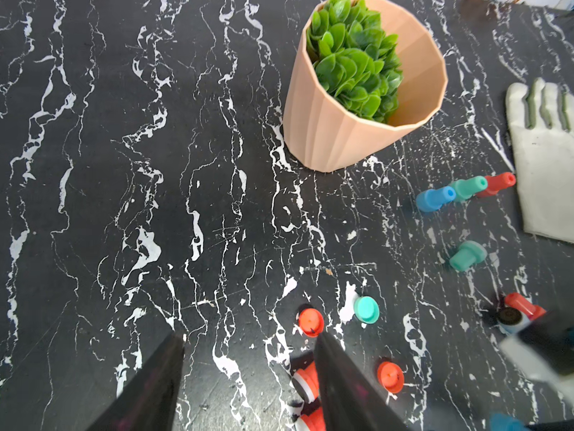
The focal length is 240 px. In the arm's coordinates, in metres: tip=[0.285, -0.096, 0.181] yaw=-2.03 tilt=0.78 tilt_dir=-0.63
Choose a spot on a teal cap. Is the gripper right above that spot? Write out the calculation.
Teal cap: at (365, 303)
Spot straight below the gripper: (225, 311)
Gap right in the picture ≈ 0.155 m
Gap up in the picture ≈ 0.004 m
Picture right, in the arm's axes = (cos(yaw), sin(yaw)) = (cos(-2.03), sin(-2.03)) = (-0.443, -0.896)
Picture up, in the arm's axes = (-sin(yaw), cos(yaw)) = (0.896, -0.443)
Move = gap right · picture right + gap up · picture up = 0.155 · (-0.443, -0.896) + 0.004 · (0.896, -0.443) = (-0.065, -0.141) m
New position = tip + move = (0.285, -0.096) + (-0.065, -0.141) = (0.220, -0.237) m
Distance to move = √((-0.065)² + (-0.141)²) = 0.155 m
Lined up (within 0.02 m)? 0.155 ≥ 0.02, so no
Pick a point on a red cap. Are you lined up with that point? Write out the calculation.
Red cap: at (500, 182)
Spot straight below the gripper: (225, 311)
Gap right in the picture ≈ 0.343 m
Gap up in the picture ≈ 0.139 m
Picture right, in the arm's axes = (cos(yaw), sin(yaw)) = (cos(-2.03), sin(-2.03)) = (-0.443, -0.896)
Picture up, in the arm's axes = (-sin(yaw), cos(yaw)) = (0.896, -0.443)
Move = gap right · picture right + gap up · picture up = 0.343 · (-0.443, -0.896) + 0.139 · (0.896, -0.443) = (-0.027, -0.369) m
New position = tip + move = (0.285, -0.096) + (-0.027, -0.369) = (0.258, -0.465) m
Distance to move = √((-0.027)² + (-0.369)²) = 0.370 m
Lined up (within 0.02 m)? 0.370 ≥ 0.02, so no
